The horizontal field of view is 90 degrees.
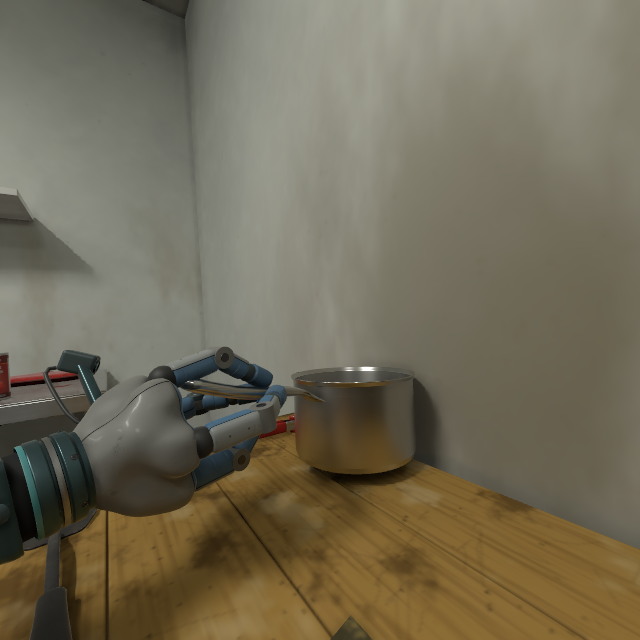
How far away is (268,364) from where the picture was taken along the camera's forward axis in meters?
0.942

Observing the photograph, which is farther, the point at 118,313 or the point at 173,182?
the point at 173,182

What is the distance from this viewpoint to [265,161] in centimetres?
89.0

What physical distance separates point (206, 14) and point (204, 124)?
0.391m

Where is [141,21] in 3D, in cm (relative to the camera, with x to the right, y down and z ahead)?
(-80.9, -135.4, 144.5)

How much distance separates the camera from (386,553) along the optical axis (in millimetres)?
280

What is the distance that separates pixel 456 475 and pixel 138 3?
7.138 feet

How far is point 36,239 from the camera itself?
1210 mm

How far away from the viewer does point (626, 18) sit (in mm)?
279

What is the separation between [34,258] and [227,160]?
82.3cm

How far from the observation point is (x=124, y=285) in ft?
4.470

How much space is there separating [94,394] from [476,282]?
42.1 centimetres

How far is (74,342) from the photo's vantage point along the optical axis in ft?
4.133

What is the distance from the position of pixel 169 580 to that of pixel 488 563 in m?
0.264

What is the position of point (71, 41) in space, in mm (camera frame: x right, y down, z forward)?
(-1012, -1134, 1298)

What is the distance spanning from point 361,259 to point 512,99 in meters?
0.297

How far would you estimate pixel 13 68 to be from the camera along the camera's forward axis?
3.923 ft

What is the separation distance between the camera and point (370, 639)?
0.640 feet

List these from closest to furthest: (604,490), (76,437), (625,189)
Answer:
(76,437) < (625,189) < (604,490)

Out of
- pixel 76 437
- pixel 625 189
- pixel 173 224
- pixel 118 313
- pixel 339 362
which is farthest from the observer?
pixel 173 224

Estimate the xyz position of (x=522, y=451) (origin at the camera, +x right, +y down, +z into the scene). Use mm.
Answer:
(234, 152, 368)

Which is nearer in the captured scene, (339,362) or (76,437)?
(76,437)

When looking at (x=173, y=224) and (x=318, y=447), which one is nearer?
(x=318, y=447)
